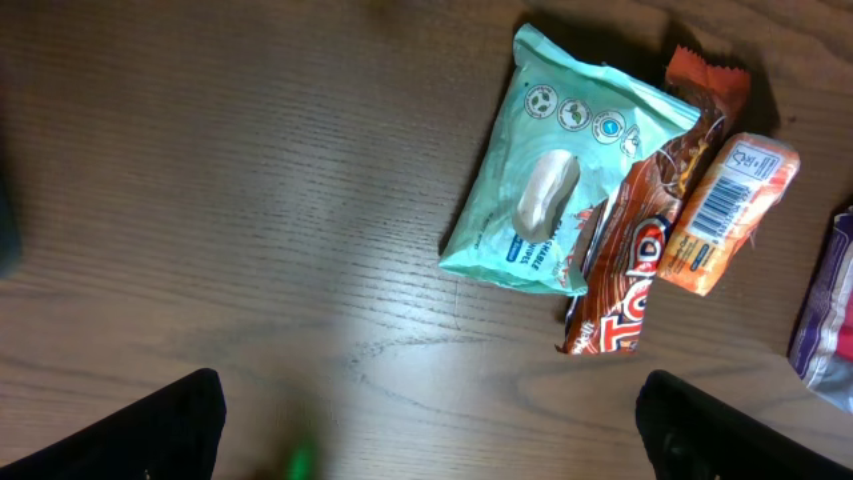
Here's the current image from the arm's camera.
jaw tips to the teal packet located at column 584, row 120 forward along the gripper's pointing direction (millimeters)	112
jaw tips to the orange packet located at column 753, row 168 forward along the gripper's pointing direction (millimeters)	122
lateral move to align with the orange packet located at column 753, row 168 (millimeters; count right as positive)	150
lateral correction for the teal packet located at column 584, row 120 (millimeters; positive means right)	65
